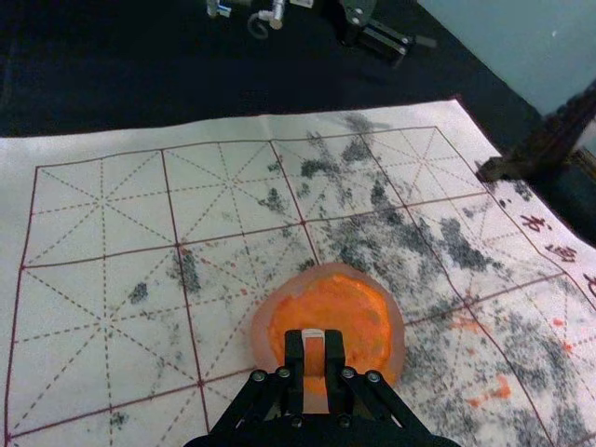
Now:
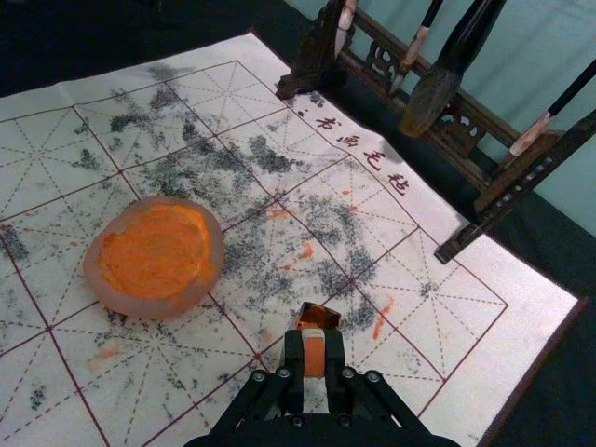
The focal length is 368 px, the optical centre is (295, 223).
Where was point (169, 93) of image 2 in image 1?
[362, 147]
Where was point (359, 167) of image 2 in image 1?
[578, 292]
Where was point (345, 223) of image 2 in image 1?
[555, 365]
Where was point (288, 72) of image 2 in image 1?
[494, 152]
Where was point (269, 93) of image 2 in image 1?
[468, 171]
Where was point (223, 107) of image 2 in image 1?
[416, 175]
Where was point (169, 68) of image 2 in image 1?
[366, 121]
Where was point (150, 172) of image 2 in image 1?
[332, 231]
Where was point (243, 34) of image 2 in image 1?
[447, 100]
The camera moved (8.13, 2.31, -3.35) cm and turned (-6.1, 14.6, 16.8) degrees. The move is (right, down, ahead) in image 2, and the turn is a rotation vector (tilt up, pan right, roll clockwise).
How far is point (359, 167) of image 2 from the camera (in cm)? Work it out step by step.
In image 1: (578, 292)
Lens distortion: small
With the camera's turn undone = (578, 292) rotated by (6.1, -14.6, -16.8) degrees = (452, 186)
Shift in x = 452 − 359 = 93 px
Pixels from centre = 452 − 295 = 157 px
Depth = (focal length × move right − pixels from centre × move ahead) ÷ shift = (368 × 8.13 − 157 × (-3.35)) ÷ 93 = (2991.84 − (-525.95)) ÷ 93 = 3517.79 ÷ 93 = 37.8 cm
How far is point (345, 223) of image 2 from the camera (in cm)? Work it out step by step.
In image 1: (555, 365)
Lens distortion: small
With the camera's turn undone = (555, 365) rotated by (6.1, -14.6, -16.8) degrees = (449, 251)
Shift in x = 449 − 345 = 104 px
Pixels from centre = 449 − 295 = 154 px
Depth = (focal length × move right − pixels from centre × move ahead) ÷ shift = (368 × 8.13 − 154 × (-3.35)) ÷ 104 = (2991.84 − (-515.9)) ÷ 104 = 3507.74 ÷ 104 = 33.7 cm
